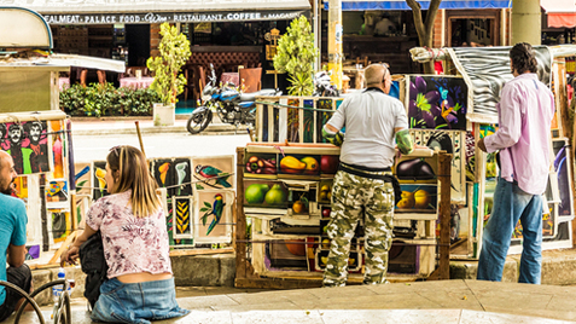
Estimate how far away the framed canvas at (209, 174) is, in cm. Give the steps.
Endpoints: (192, 172), (233, 172)
True span ≈ 35.0 cm
Span in the image = 233 - 192 = 41 px
Focal length ≈ 730 px
Depth = focal length * true span / span in the image = 730 * 35.0 / 41 = 623.2 cm
